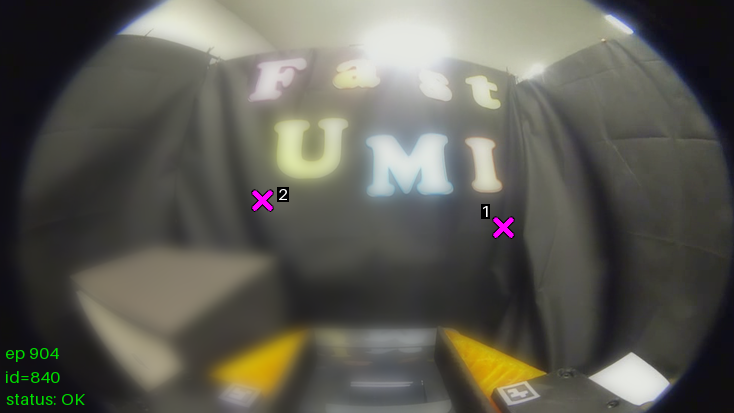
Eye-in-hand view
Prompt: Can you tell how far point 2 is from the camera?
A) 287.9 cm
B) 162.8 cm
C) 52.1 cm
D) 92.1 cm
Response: D) 92.1 cm

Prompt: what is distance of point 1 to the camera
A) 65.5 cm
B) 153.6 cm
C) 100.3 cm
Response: C) 100.3 cm

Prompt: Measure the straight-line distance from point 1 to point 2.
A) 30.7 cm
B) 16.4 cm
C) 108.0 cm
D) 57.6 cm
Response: C) 108.0 cm

